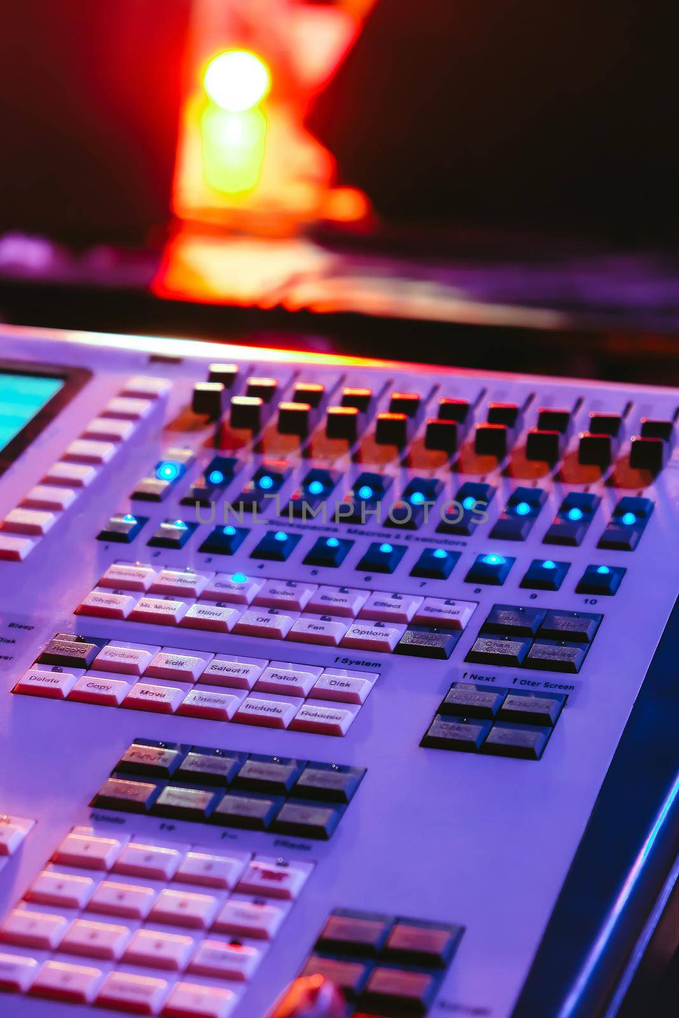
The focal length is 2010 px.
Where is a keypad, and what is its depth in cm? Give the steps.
Location: (227, 790)
Endpoints: (103, 786), (353, 794)
Size in pixels = √((353 − 103)² + (794 − 786)²) = 250 px
Actual size ≈ 7.0 cm
Depth = focal length × actual size / size in pixels = 2010 × 7.0 / 250 = 56.3 cm
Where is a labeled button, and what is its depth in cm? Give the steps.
Location: (456, 733)
Endpoints: (424, 735), (489, 731)
Size in pixels = √((489 − 424)² + (735 − 731)²) = 65 px
Actual size ≈ 1.8 cm
Depth = focal length × actual size / size in pixels = 2010 × 1.8 / 65 = 55.7 cm
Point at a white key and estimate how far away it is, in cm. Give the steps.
Location: (210, 870)
Endpoints: (176, 871), (242, 868)
Size in pixels = √((242 − 176)² + (871 − 868)²) = 66 px
Actual size ≈ 1.8 cm
Depth = focal length × actual size / size in pixels = 2010 × 1.8 / 66 = 54.8 cm
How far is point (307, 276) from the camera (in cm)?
84.7
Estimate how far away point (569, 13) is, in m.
0.801
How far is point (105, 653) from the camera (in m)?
0.614
